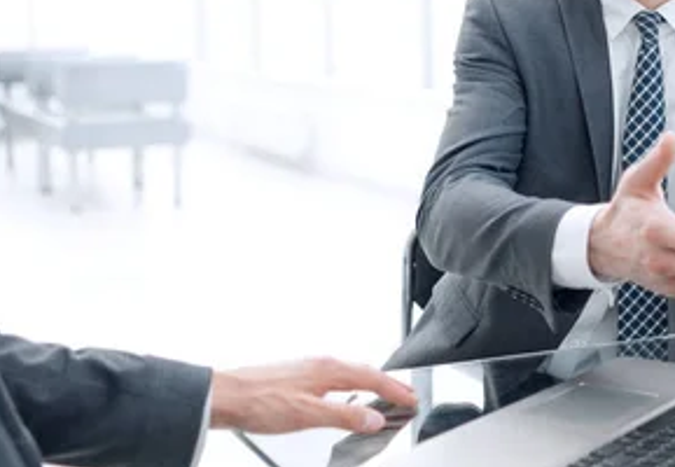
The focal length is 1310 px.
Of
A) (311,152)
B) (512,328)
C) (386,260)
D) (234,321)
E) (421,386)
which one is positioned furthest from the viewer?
(311,152)

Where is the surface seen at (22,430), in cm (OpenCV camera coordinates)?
(-21, 13, 89)

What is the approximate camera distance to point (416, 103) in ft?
23.1

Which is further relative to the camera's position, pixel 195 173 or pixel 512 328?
pixel 195 173

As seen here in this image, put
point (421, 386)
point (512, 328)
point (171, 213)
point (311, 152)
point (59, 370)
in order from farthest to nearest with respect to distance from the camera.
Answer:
point (311, 152)
point (171, 213)
point (512, 328)
point (421, 386)
point (59, 370)

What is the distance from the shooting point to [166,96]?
7843 mm

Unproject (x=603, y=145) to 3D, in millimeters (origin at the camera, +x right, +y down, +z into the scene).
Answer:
(360, -118, 1759)

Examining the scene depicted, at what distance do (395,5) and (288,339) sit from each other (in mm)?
3720

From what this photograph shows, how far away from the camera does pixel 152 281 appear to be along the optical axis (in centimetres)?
542

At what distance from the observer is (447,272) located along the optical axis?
1.74 metres

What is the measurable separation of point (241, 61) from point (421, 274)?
8.85 meters

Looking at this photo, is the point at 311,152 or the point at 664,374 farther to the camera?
the point at 311,152

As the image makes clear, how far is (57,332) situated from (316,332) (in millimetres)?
886

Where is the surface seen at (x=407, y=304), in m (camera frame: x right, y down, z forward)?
(0.10, 0.11, 1.96)

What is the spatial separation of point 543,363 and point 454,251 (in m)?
0.26

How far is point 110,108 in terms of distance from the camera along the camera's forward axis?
8000 mm

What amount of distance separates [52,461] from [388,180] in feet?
21.4

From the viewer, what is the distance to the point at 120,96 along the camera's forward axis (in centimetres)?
762

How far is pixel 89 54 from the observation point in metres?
10.5

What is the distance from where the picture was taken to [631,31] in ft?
6.00

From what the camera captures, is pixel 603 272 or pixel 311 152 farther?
pixel 311 152

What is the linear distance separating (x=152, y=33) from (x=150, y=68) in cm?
478

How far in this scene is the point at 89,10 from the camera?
12.3 metres
